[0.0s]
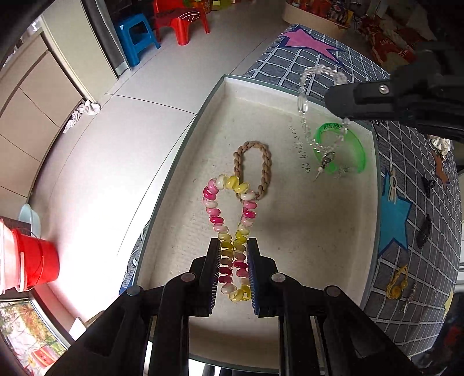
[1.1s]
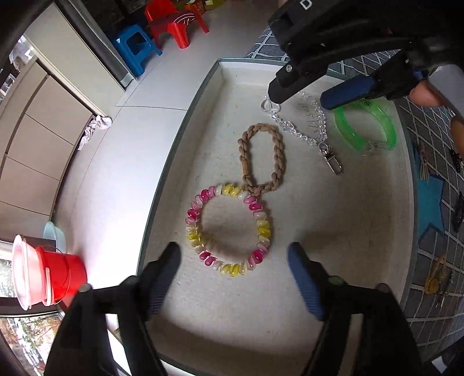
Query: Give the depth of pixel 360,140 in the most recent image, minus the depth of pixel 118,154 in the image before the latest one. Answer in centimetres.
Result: -66.0
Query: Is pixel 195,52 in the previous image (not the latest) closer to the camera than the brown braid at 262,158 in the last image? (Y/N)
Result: N
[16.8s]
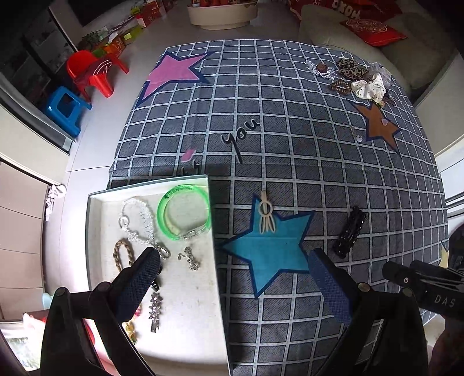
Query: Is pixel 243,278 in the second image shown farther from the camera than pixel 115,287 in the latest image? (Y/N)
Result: Y
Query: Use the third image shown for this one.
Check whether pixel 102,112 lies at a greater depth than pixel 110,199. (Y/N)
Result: Y
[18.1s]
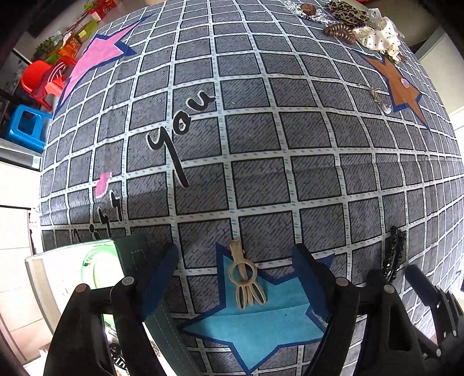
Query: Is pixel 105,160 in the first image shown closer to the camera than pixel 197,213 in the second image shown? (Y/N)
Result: N
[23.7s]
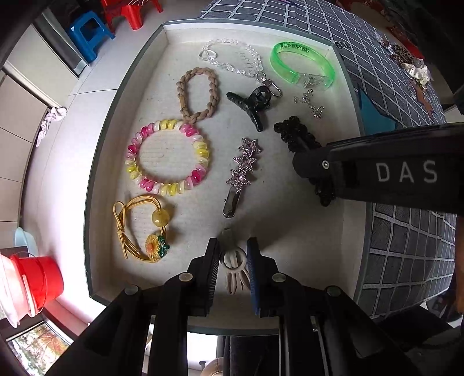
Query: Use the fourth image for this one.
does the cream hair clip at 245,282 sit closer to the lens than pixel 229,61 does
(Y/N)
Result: Y
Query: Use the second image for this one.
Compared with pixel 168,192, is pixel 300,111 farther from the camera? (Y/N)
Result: Y
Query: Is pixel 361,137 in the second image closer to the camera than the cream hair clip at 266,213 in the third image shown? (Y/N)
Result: Y
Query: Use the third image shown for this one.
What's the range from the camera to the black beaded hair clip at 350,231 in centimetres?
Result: 20.9
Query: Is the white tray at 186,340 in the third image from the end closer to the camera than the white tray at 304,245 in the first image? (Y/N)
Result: N
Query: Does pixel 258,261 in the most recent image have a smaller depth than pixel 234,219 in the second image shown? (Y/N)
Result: Y
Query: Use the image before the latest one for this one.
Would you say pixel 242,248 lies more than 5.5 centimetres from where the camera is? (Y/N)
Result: Y
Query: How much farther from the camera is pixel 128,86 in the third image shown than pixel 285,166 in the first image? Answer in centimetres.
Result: 92.3
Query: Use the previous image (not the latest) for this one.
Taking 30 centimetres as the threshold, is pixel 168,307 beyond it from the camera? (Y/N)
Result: N
